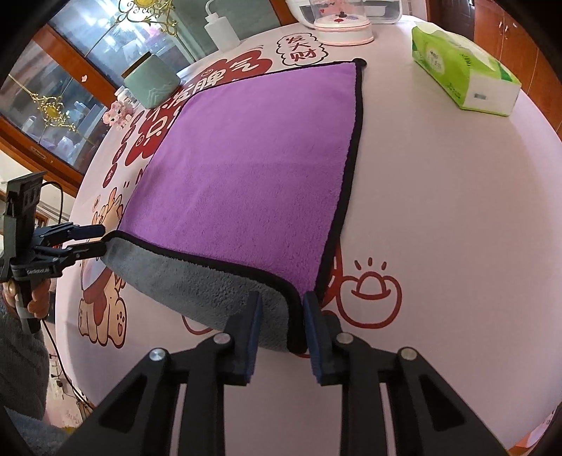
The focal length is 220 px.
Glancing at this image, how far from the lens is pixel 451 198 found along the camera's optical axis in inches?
4.94

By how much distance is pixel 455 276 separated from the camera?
110 millimetres

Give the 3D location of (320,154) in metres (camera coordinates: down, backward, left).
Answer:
(-0.075, -0.171, -0.033)

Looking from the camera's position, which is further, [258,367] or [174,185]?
[174,185]

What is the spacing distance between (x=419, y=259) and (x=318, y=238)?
0.240 feet

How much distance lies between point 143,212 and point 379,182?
10.36 inches

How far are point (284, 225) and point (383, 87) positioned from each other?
204mm

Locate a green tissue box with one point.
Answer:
(463, 77)

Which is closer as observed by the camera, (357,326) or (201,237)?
(357,326)

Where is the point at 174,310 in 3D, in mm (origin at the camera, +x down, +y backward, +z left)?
(60, -162, 92)

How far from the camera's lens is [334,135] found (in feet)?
0.566

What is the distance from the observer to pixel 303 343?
0.116 metres

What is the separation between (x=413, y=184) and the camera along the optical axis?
140 millimetres

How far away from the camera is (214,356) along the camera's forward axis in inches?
2.65

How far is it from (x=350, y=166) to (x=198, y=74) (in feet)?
1.554

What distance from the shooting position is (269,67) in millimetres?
268

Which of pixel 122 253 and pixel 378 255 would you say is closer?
pixel 378 255

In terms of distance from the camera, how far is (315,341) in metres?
0.081
